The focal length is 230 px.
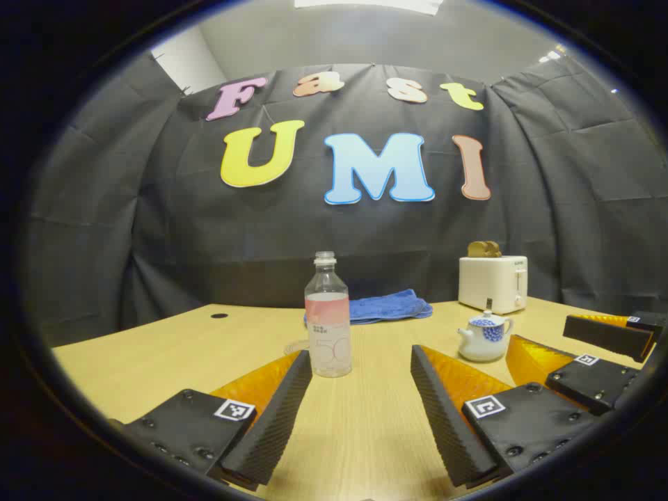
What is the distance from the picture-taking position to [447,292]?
22.50 inches

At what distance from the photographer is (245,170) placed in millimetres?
620

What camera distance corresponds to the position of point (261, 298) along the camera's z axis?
1.998 ft

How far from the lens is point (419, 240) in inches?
22.71

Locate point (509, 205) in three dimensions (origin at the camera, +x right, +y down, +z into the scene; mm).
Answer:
(584, -180, 564)

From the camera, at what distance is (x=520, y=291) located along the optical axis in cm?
38.3

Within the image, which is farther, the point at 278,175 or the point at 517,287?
the point at 278,175

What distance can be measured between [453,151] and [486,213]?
0.830 ft

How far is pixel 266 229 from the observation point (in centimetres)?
60.7

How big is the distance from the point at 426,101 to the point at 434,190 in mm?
439

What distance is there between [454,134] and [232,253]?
2.780 ft

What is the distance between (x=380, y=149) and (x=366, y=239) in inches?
12.27

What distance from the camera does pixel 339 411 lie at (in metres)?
0.171

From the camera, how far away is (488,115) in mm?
584

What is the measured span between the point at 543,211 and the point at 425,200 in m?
0.525

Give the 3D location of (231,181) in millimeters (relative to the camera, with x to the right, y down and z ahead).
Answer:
(-326, -244, 621)

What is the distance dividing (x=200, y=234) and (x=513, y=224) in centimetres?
102.2

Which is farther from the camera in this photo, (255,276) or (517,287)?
(255,276)

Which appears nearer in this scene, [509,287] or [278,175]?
[509,287]

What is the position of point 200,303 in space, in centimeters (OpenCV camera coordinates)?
(-44.9, 19.1, 62.6)

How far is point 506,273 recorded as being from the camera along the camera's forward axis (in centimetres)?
40.6
